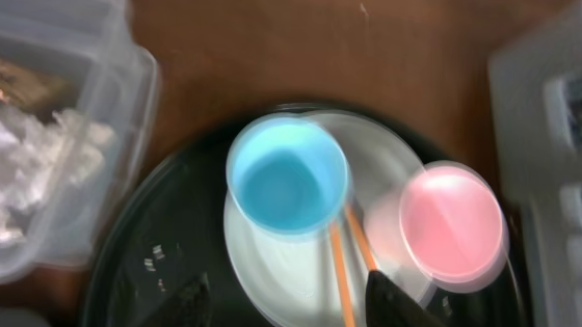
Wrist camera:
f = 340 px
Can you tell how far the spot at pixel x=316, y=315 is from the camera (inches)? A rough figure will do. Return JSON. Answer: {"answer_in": 11}
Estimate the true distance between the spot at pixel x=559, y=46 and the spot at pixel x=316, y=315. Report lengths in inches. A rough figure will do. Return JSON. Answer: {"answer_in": 13}
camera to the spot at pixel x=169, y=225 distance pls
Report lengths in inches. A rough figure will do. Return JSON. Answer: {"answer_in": 11}
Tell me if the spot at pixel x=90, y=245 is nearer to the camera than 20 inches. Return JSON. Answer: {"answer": true}
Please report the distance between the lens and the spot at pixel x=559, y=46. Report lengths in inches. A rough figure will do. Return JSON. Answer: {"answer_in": 12}
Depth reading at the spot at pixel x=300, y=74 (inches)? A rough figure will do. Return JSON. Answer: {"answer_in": 13}
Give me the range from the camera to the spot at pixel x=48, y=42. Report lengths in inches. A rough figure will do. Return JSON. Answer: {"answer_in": 11}
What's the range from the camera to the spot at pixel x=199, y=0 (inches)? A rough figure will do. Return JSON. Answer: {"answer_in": 13}
